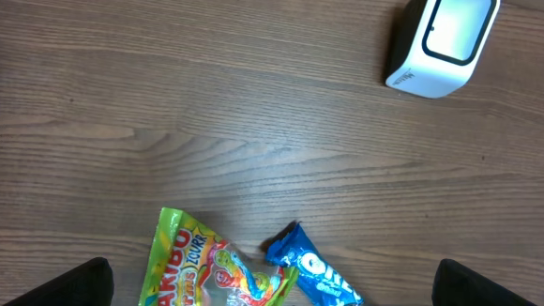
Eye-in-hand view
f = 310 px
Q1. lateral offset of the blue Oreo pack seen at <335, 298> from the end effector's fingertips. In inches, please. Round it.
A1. Right by 3 inches.

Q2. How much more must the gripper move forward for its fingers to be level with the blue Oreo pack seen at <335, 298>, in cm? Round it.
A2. Approx. 18 centimetres.

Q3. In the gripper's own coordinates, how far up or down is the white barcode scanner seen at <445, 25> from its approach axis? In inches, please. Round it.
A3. Up by 3 inches.

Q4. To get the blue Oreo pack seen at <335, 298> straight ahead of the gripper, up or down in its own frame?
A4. Down.

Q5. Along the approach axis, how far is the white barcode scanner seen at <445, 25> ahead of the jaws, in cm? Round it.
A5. Approx. 31 centimetres.

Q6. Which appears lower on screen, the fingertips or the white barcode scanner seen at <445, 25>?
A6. The fingertips.

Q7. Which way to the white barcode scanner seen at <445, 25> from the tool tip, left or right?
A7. Right.

